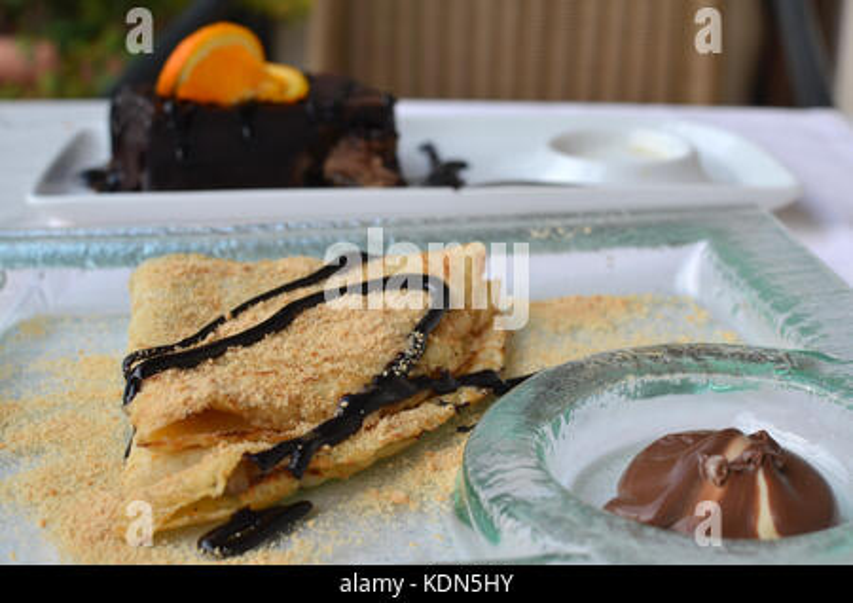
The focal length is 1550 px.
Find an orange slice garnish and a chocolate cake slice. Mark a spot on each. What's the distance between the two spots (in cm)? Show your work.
Orange slice garnish: at (215, 65), depth ≈ 68.6 cm
Chocolate cake slice: at (253, 143), depth ≈ 69.7 cm
Difference across the image ≈ 3.7 cm
Depth difference = 69.7 − 68.6 = 1.1 cm
Straight-line distance = √(difference across the image² + depth difference²) = √(3.7² + 1.1²) = 3.9 cm
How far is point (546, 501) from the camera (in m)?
0.409
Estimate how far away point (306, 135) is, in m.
0.706
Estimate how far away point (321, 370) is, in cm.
46.8
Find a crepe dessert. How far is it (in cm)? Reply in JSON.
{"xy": [296, 370], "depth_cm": 46.7}
